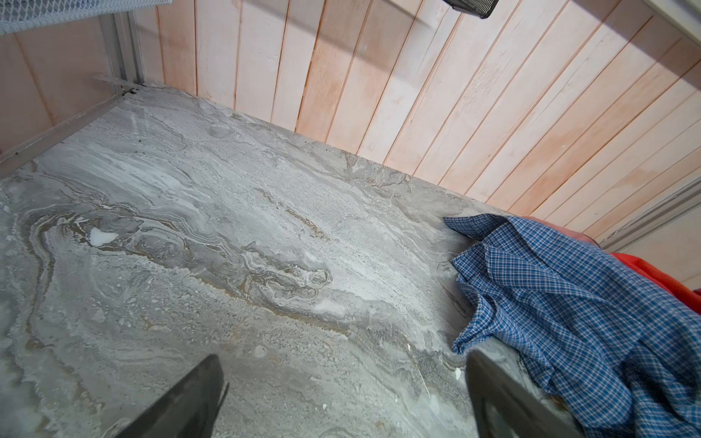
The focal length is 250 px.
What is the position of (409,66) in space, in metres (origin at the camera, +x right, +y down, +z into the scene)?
(0.116, -0.262, 0.433)

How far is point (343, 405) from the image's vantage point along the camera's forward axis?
0.702 feet

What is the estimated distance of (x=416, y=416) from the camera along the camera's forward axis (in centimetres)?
23.0

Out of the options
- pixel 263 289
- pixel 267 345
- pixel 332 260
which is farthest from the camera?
pixel 332 260

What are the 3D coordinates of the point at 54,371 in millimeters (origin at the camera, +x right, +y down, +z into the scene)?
(-195, 92, 165)

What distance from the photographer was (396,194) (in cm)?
46.5

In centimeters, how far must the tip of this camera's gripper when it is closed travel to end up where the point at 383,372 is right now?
17.8

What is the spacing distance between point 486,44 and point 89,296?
23.58 inches

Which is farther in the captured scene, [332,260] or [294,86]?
[294,86]

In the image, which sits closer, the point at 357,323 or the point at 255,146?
the point at 357,323

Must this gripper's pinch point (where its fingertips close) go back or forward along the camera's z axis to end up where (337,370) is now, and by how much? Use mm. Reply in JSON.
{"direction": "forward", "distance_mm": 136}

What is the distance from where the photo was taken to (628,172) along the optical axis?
56.8cm

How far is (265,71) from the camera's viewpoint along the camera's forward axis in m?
0.43

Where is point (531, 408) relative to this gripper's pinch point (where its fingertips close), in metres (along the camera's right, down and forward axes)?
(0.051, -0.006, -0.029)

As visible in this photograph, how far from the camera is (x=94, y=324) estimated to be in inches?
7.39

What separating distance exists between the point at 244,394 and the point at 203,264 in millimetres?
119

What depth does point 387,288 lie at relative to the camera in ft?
1.03

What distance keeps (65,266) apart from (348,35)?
1.474 feet

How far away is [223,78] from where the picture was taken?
44.0cm

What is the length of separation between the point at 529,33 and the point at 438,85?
151 mm

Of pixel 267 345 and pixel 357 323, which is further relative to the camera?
pixel 357 323

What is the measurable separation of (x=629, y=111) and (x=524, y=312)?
481 millimetres

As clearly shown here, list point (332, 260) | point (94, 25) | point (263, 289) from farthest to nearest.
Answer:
point (94, 25)
point (332, 260)
point (263, 289)

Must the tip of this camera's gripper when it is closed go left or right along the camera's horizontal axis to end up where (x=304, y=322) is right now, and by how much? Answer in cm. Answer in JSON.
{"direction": "left", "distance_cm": 3.9}

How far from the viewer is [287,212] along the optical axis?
1.096 ft

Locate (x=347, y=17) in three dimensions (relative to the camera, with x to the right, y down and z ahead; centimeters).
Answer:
(0.5, -30.8, 39.0)

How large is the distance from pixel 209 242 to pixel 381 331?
0.683ft
